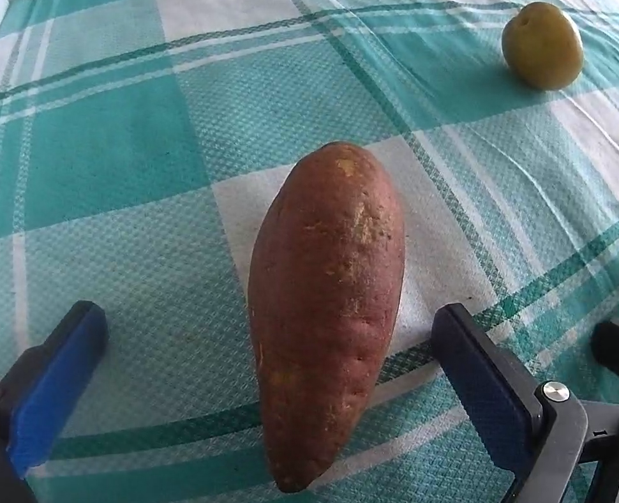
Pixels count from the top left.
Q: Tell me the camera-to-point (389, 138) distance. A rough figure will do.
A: Approximately 151 mm.
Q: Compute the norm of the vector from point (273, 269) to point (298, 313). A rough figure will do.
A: About 12 mm, straight-line.
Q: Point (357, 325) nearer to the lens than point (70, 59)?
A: yes
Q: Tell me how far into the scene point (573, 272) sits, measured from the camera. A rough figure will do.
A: I'd say 129 mm.
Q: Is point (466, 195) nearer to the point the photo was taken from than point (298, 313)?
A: no
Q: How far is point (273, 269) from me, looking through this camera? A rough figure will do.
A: 89 mm.
